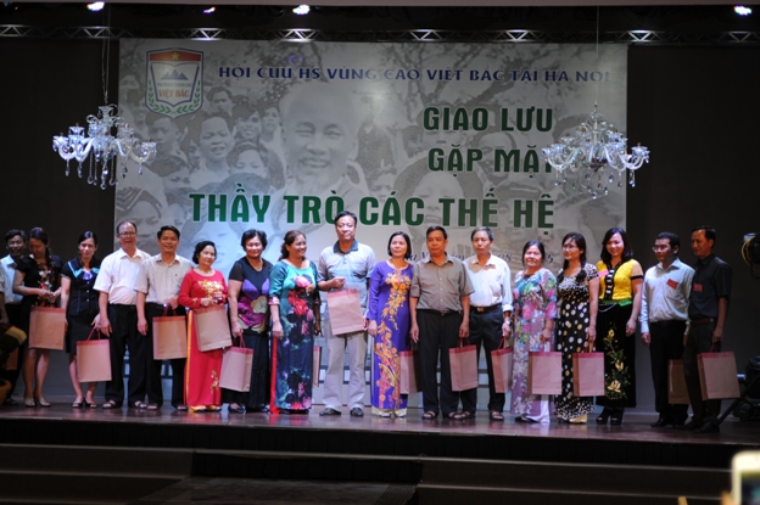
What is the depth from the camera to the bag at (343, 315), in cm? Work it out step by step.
Edges: (342, 290), (349, 333)
Physical span parallel to the image plane ≈ 37.2 cm
Span in the image = √((349 − 342)² + (333 − 290)²) = 44 px
Focal length ≈ 1390 px
Distance = focal length × physical span / span in the image = 1390 × 37.2 / 44 = 1175.2 cm
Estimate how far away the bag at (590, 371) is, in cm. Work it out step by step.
Edges: (588, 352), (588, 396)
Physical span parallel to the image plane ≈ 37.7 cm
Span in the image = 396 − 352 = 44 px
Distance = focal length × physical span / span in the image = 1390 × 37.7 / 44 = 1191.0 cm
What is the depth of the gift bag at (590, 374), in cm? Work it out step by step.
Edges: (588, 352), (588, 396)
Physical span parallel to the image plane ≈ 37.7 cm
Span in the image = 396 − 352 = 44 px
Distance = focal length × physical span / span in the image = 1390 × 37.7 / 44 = 1191.0 cm
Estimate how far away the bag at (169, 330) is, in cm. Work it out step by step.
Edges: (167, 308), (169, 359)
Physical span parallel to the image plane ≈ 45.2 cm
Span in the image = √((169 − 167)² + (359 − 308)²) = 51 px
Distance = focal length × physical span / span in the image = 1390 × 45.2 / 51 = 1231.9 cm
